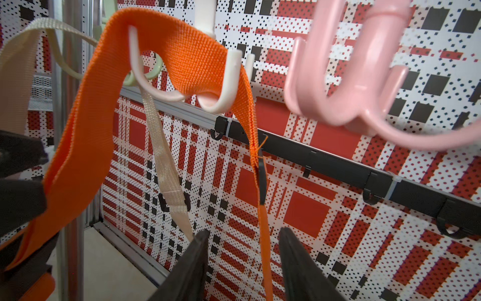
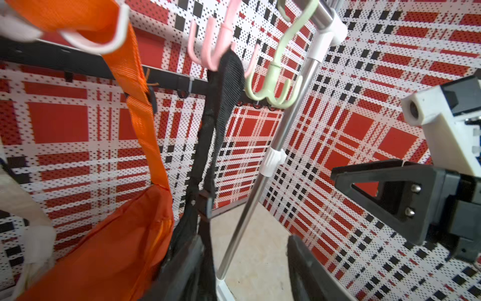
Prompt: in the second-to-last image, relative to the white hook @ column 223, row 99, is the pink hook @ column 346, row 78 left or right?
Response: right

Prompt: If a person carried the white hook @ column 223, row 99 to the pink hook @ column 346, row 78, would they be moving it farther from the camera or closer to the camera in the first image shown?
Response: closer

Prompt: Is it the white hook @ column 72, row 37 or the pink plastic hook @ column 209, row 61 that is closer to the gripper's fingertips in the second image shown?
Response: pink plastic hook

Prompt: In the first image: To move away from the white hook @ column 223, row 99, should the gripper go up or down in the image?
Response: down

